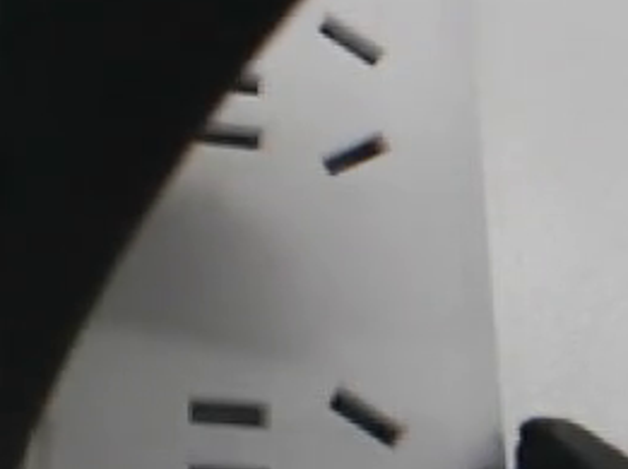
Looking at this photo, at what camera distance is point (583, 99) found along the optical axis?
0.174 meters

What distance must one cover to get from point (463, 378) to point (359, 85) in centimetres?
3.3

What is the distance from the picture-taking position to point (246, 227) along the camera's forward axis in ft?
0.398

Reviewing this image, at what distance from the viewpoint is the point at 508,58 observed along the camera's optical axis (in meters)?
0.172

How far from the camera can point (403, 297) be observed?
0.410ft

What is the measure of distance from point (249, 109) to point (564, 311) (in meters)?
0.058

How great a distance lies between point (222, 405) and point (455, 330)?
2.7 centimetres

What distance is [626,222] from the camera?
0.170m

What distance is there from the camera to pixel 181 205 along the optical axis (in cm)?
12.0

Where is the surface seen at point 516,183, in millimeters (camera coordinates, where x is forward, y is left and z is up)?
(166, -27, 7)

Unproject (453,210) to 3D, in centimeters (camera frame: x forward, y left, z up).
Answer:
(13.0, -1.5, 0.3)

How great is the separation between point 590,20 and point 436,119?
0.055m

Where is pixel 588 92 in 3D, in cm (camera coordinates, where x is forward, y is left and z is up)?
(17.5, -3.8, 2.0)

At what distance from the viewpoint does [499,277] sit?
6.31 inches

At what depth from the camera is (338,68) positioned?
0.131 m

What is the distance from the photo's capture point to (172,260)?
11.8cm
